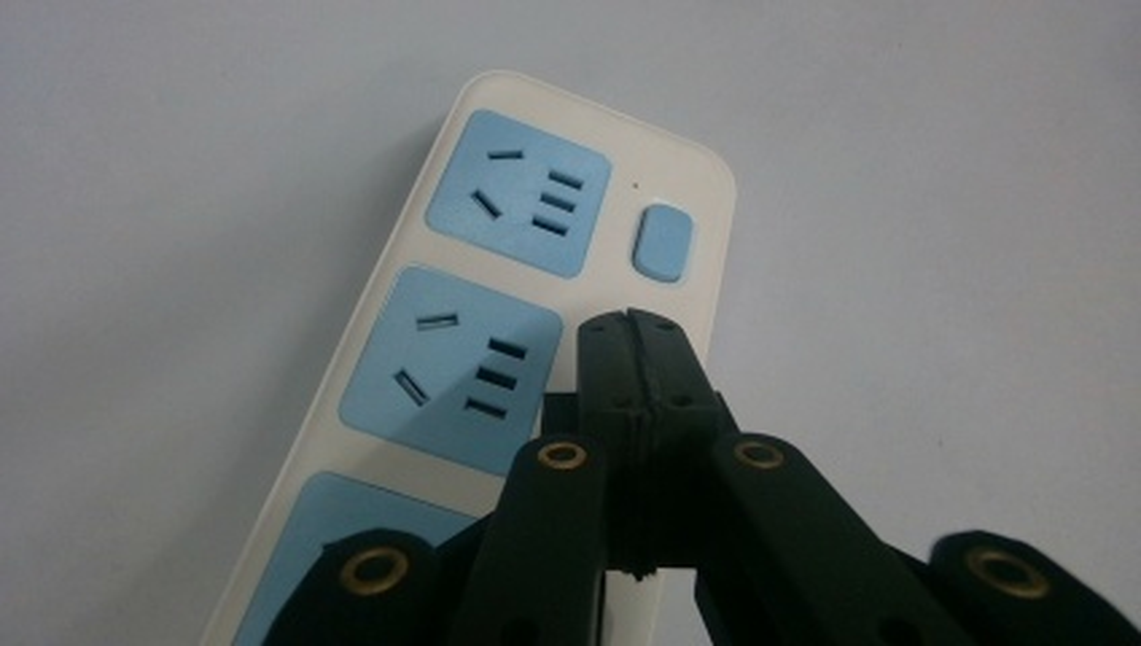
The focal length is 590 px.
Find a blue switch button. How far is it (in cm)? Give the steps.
Pixel: (663, 240)
Opposite edges: (639, 237), (686, 249)
Span in pixels = sqrt((686 - 639)^2 + (249 - 237)^2) = 49 px
Real span ≈ 1.1 cm
Depth = focal length * real span / span in pixels = 590 * 1.1 / 49 = 13.2 cm
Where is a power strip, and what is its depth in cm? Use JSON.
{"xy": [563, 222], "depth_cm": 12.7}
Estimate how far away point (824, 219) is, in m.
0.184
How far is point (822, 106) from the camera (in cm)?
20.0
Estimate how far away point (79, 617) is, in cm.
10.9
